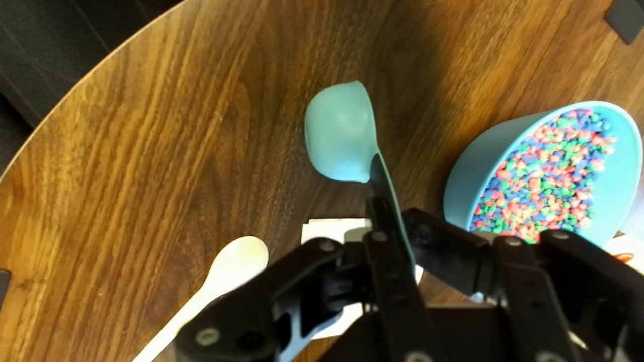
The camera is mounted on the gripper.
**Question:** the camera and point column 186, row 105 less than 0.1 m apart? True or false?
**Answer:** False.

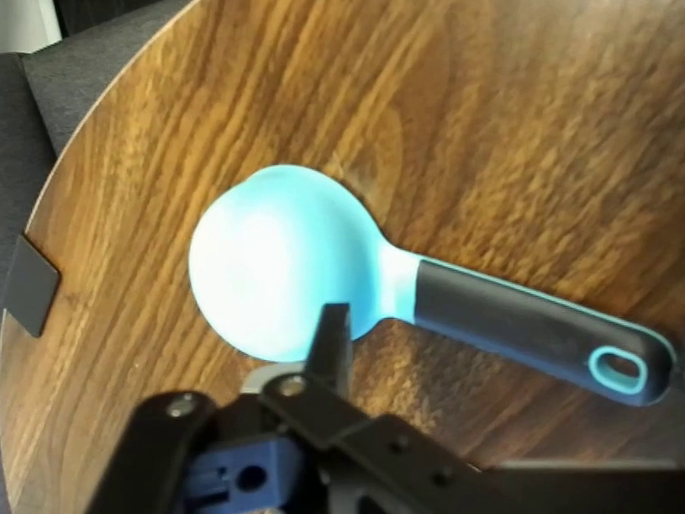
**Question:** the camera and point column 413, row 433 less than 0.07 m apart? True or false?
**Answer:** False.

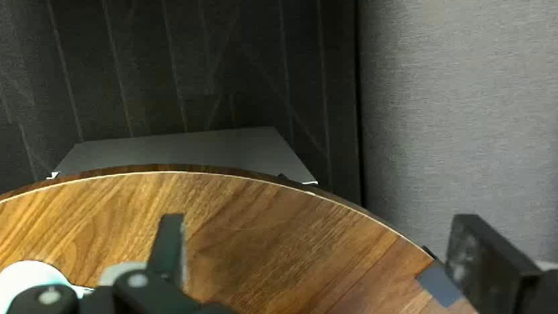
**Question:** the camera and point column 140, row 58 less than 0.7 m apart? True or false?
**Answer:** False.

